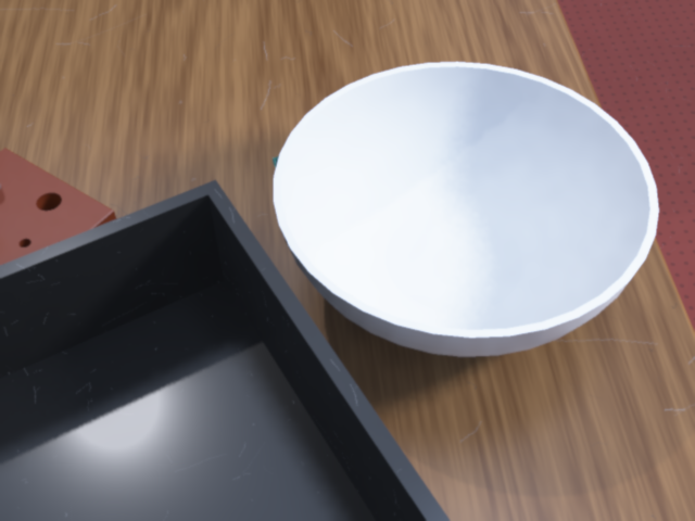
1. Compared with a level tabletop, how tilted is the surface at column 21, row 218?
0°
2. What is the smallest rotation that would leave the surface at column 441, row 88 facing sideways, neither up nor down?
16°
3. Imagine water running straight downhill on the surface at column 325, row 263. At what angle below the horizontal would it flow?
47°
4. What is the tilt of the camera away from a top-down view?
40°
